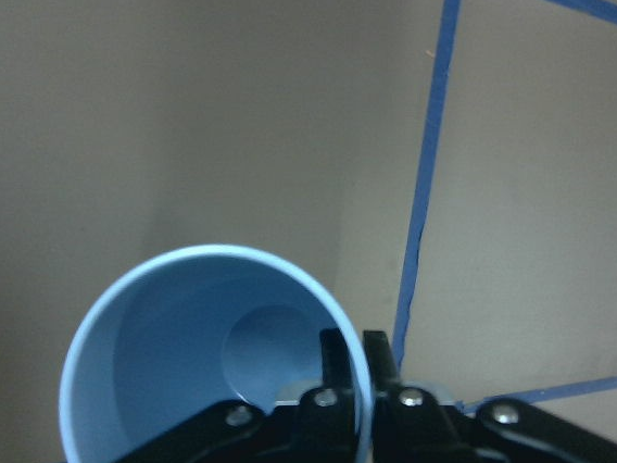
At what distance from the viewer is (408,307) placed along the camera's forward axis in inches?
10.82

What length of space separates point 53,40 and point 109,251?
0.261ft

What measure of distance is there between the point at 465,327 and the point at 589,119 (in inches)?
5.70

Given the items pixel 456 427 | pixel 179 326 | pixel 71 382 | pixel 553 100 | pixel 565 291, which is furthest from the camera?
pixel 565 291

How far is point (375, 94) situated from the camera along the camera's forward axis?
0.24 metres

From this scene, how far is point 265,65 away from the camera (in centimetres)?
21.5

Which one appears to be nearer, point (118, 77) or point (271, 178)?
point (118, 77)

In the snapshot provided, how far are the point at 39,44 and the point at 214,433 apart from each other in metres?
0.15

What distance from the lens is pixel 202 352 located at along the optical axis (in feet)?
0.66

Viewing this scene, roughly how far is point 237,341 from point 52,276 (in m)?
0.08

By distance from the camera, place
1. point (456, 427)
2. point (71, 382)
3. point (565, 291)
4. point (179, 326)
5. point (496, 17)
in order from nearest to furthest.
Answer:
1. point (456, 427)
2. point (71, 382)
3. point (179, 326)
4. point (496, 17)
5. point (565, 291)

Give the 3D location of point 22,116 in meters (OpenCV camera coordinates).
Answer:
(-0.102, -0.041, 0.183)

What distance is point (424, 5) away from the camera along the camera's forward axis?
239 millimetres

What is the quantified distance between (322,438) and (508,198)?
22.6 cm

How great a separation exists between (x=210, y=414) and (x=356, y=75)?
17.2 centimetres

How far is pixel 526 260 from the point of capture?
0.30 m

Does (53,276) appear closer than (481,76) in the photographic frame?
Yes

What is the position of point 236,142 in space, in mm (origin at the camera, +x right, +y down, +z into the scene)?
(-31, -38, 217)

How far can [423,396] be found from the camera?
0.12 m

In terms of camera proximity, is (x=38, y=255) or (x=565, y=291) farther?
(x=565, y=291)

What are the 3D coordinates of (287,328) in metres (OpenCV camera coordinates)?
(-0.009, 0.043, 0.226)

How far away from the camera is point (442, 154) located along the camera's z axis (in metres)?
0.26

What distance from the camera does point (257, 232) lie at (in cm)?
23.0
